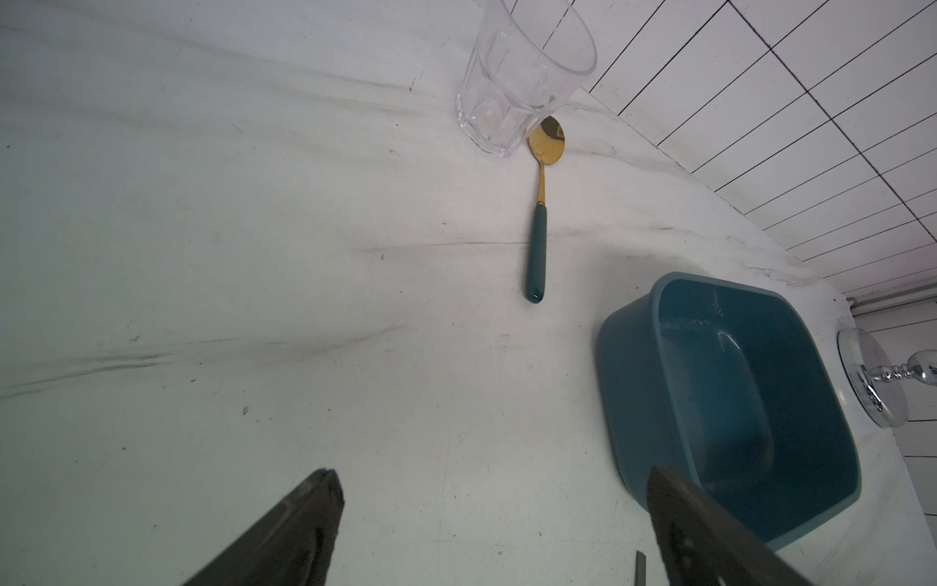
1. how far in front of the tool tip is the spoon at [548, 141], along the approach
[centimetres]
26.5
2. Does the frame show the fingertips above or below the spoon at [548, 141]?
below
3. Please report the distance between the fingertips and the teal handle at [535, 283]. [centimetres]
16.3
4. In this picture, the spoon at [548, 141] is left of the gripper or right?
right
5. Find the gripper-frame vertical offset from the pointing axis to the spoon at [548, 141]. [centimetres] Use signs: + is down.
-6.9
